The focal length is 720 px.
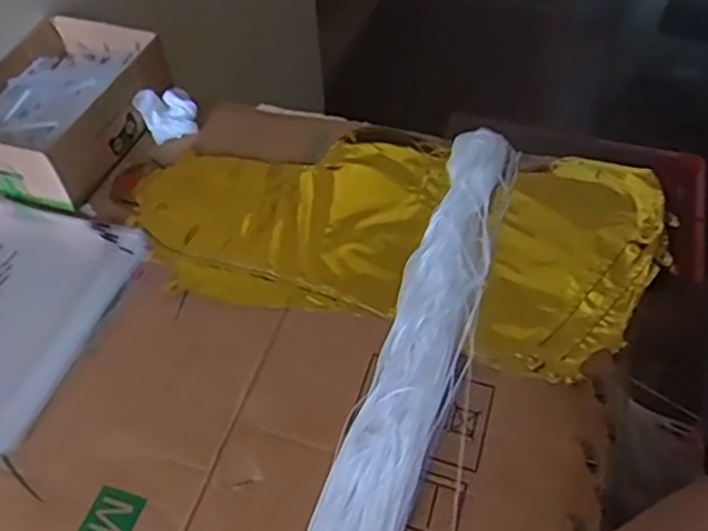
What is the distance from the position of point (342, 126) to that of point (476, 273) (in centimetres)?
23.4

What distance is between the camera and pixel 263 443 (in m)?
0.497

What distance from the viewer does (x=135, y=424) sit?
0.510m

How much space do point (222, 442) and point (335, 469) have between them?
0.277 feet

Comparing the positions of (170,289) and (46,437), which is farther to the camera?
(170,289)

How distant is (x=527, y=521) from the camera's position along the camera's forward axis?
1.536ft

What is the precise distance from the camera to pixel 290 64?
1.351 meters

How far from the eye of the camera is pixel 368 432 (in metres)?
0.483

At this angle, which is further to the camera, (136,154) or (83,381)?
(136,154)

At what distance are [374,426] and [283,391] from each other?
0.244ft

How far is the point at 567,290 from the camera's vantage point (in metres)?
0.586

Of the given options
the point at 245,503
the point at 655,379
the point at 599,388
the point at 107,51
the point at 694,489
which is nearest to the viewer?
the point at 694,489

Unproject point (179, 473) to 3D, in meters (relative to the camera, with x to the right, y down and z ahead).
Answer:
(-0.116, 0.139, 0.486)

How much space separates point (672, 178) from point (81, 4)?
2.794 feet

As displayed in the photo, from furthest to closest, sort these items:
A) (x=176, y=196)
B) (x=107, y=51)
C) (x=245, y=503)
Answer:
(x=107, y=51) > (x=176, y=196) > (x=245, y=503)

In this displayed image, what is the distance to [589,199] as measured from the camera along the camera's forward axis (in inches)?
25.31

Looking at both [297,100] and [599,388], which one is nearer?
[599,388]

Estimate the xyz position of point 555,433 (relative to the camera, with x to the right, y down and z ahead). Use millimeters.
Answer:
(139, 116, 505)

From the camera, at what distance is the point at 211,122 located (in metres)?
0.715

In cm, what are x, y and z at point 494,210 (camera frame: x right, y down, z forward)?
(12.3, -4.8, 63.4)

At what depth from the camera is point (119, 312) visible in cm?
57.3

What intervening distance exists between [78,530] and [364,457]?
188mm

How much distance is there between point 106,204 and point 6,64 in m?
0.192
